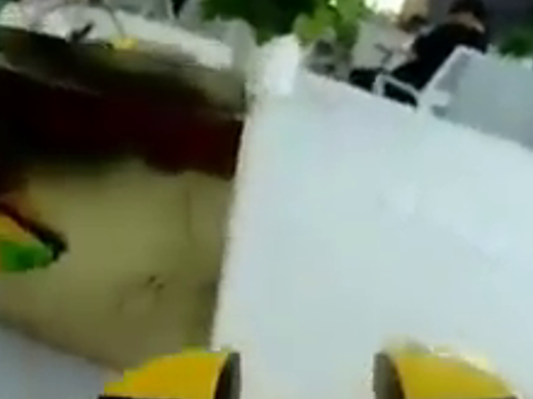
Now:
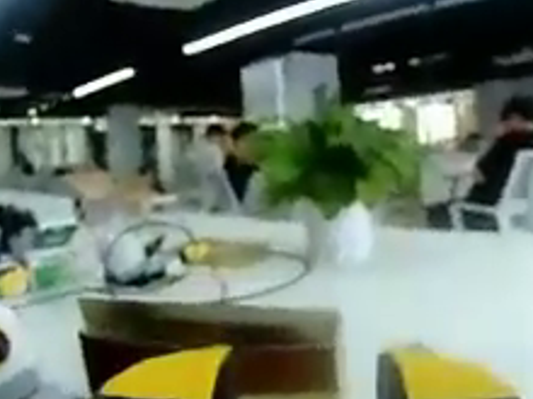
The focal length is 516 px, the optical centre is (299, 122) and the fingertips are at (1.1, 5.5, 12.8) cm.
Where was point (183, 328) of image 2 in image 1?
[97, 72]
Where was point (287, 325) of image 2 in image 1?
[206, 87]
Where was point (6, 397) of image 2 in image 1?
out of view
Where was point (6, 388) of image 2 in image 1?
out of view
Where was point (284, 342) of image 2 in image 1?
[194, 102]
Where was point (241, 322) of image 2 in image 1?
[155, 71]
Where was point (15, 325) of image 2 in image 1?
out of view
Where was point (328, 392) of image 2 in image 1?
[227, 181]
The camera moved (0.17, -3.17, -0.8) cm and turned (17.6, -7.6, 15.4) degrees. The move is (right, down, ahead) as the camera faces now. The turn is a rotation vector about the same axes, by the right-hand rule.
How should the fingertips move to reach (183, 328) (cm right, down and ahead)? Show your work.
Same point in image 1: (97, 72)
Lens distortion: too large to triangulate
Estimated depth ≈ 21.3 cm
Right of the camera ≈ -5.2 cm
Down from the camera ≈ 9.3 cm
From the fingertips = (right, down, depth) - fingertips = (-5.2, 9.3, 21.3) - (1.1, 5.5, 12.8) = (-6.3, 3.8, 8.5) cm
Would closing now pinch that exact spot? no
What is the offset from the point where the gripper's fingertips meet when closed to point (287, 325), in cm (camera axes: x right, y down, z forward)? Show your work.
Same point in image 1: (206, 87)
Lens distortion: too large to triangulate
Estimated depth ≈ 21.0 cm
Right of the camera ≈ -0.6 cm
Down from the camera ≈ 8.8 cm
From the fingertips = (right, down, depth) - fingertips = (-0.6, 8.8, 21.0) - (1.1, 5.5, 12.8) = (-1.7, 3.3, 8.2) cm
Would closing now pinch that exact spot? no
